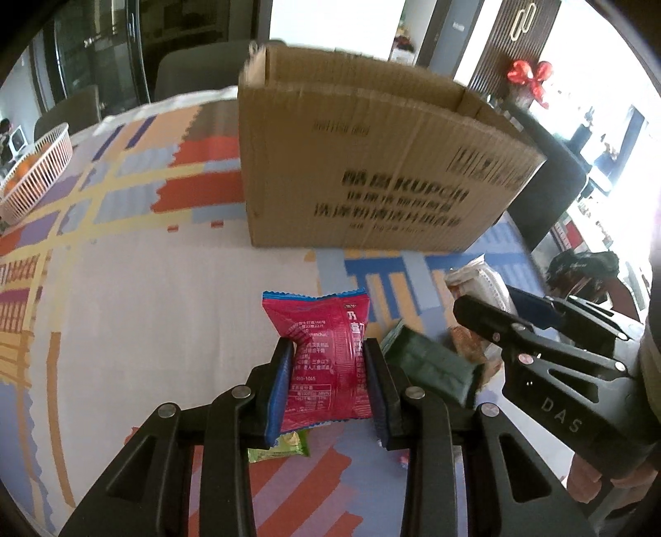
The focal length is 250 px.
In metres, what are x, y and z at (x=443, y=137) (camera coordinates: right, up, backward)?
(0.071, 0.088, -0.126)

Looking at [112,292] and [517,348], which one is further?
[112,292]

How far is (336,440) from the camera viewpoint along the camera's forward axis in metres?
0.158

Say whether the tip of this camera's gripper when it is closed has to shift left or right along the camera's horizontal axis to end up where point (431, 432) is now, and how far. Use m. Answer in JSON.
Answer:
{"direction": "right", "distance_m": 0.028}

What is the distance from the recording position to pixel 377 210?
7.43 inches

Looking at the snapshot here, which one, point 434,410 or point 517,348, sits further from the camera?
point 517,348

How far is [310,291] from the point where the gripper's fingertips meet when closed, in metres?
0.087

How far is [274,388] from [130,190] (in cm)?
32.9

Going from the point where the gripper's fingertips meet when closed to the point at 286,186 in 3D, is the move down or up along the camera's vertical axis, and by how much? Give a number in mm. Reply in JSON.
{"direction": "up", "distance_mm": 97}

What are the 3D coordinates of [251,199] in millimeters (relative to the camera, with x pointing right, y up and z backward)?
(-54, 58, -167)

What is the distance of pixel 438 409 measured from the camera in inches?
2.48

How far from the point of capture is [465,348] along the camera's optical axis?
0.627 ft

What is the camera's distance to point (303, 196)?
17.0cm

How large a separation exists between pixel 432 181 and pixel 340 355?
0.136 metres

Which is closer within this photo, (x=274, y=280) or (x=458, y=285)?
(x=458, y=285)

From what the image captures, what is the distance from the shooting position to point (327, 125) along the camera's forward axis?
4.72 inches

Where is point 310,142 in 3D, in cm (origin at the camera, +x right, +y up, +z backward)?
(-1.0, 7.9, -13.0)

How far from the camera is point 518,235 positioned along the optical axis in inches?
11.90

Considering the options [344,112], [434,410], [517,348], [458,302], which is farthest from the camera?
[458,302]

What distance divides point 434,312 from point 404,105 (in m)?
0.176

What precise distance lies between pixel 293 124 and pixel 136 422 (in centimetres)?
23.7

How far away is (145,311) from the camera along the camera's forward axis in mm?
179

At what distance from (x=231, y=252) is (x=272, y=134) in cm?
12.6

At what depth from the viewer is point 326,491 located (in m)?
0.137

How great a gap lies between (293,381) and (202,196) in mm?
235

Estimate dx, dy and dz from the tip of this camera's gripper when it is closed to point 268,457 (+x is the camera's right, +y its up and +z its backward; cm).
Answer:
(-4.1, -8.7, -1.1)

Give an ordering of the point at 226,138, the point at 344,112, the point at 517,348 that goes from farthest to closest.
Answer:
the point at 226,138 → the point at 344,112 → the point at 517,348
